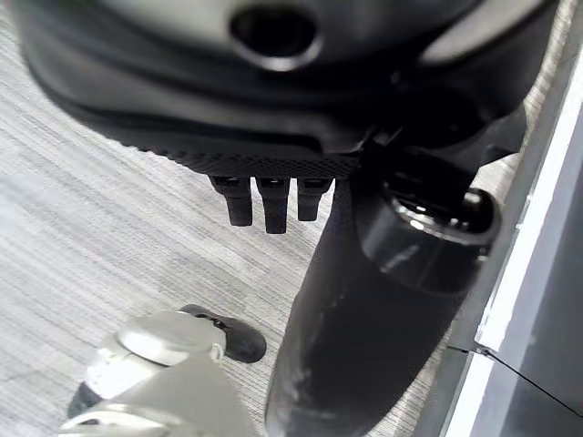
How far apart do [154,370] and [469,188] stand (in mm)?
256

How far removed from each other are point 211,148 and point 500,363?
649 millimetres

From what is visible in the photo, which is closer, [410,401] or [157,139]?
[157,139]

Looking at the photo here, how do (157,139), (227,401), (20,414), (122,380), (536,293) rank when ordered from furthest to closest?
(536,293) > (20,414) > (122,380) > (227,401) > (157,139)

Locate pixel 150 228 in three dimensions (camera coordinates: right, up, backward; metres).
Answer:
(-0.293, 0.001, -0.532)

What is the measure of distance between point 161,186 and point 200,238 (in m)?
0.13

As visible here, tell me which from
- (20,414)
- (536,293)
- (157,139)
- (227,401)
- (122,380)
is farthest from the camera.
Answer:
(536,293)

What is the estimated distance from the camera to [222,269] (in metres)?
0.56

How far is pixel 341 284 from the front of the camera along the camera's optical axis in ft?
0.20

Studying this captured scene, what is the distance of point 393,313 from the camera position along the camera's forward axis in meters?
0.06

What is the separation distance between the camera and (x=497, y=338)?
526mm

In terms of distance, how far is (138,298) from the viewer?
511 millimetres

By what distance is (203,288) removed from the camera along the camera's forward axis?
54.1 cm

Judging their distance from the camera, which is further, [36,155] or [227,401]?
[36,155]

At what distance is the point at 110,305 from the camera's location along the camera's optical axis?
0.50m

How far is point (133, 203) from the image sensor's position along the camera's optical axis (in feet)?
1.74

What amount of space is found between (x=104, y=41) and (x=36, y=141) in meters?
0.66

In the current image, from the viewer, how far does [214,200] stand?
22.42 inches

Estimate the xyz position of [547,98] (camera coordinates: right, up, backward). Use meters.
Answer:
(0.710, 0.381, -0.805)

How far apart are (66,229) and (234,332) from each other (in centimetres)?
35.4

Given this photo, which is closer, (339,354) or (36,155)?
(339,354)

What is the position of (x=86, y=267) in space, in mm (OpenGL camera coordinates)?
(-388, -67, -498)

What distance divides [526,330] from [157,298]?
0.71 m
